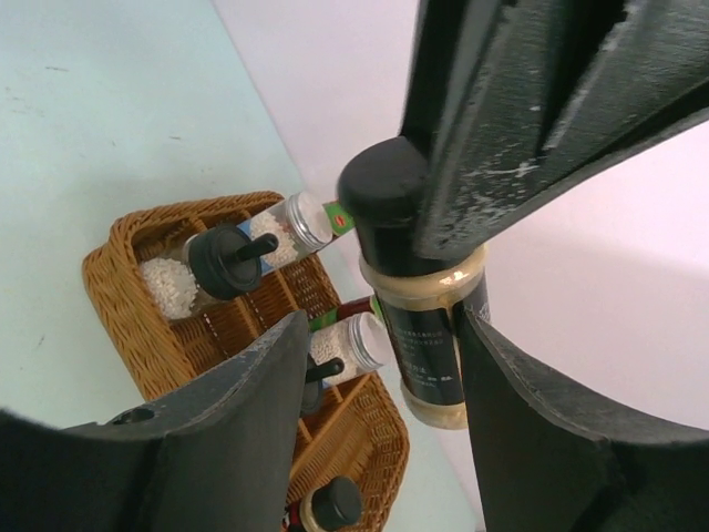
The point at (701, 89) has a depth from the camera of 9.6 centimetres.
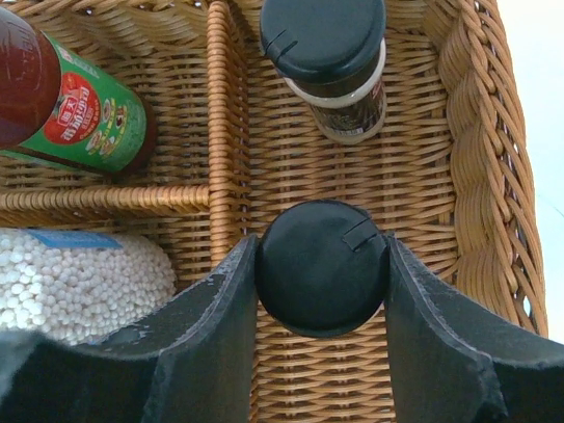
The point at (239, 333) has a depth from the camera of 9.6 centimetres.
